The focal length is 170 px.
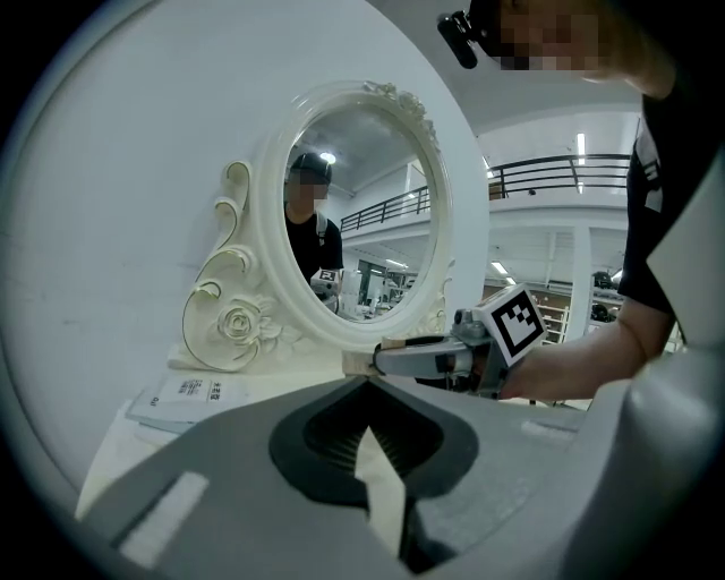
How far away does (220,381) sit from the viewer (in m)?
0.19

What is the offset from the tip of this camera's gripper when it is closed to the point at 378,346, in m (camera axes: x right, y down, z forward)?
(0.011, 0.016, 0.101)

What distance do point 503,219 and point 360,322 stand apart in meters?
3.17

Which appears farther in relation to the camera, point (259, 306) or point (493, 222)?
point (493, 222)

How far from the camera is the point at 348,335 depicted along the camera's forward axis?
1.070 ft

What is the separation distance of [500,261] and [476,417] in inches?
208.11

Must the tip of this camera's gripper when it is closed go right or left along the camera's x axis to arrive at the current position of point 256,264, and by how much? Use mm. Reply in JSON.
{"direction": "left", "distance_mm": 162}

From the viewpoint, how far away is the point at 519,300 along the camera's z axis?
13.9 centimetres

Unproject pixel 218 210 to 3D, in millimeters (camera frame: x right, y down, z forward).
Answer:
(-200, -112, 179)

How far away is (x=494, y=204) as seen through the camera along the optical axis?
2248 millimetres

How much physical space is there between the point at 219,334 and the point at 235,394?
0.282 ft

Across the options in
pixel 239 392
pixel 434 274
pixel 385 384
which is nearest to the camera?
pixel 385 384

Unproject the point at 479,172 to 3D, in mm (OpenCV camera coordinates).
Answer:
(683, -705, 776)

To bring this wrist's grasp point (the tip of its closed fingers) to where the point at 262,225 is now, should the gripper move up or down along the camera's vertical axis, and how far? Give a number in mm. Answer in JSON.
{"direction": "up", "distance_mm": 147}

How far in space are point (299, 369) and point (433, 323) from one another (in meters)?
0.41

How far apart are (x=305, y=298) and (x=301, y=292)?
11 mm

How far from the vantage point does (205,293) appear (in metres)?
0.19

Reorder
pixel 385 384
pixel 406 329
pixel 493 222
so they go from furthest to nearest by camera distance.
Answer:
pixel 493 222, pixel 406 329, pixel 385 384

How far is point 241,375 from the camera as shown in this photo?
0.22 meters

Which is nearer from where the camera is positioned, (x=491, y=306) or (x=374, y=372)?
(x=491, y=306)

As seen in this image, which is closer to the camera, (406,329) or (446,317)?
(406,329)

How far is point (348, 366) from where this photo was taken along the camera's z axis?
0.603ft

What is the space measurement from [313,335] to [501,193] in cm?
378.6

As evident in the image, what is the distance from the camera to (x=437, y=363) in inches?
6.17

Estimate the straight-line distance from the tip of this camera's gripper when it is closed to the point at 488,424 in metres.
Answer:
0.08

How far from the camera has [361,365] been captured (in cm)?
18.6

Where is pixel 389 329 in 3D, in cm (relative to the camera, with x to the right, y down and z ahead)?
(6.0, 9.0, 40.0)
